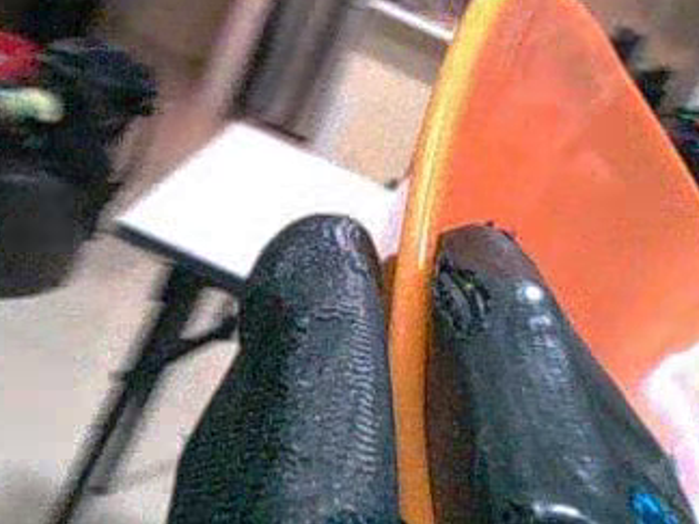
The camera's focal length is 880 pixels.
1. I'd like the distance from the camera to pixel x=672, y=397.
Around 19 cm.
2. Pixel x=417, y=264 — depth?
8 cm, roughly.
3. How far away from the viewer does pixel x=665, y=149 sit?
Approximately 17 cm.
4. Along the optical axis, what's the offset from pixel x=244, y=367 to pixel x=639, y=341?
I'd say 11 cm.
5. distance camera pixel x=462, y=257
8 cm.
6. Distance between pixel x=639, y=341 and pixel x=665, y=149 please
Approximately 4 cm.
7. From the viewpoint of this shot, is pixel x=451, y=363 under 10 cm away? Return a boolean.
true
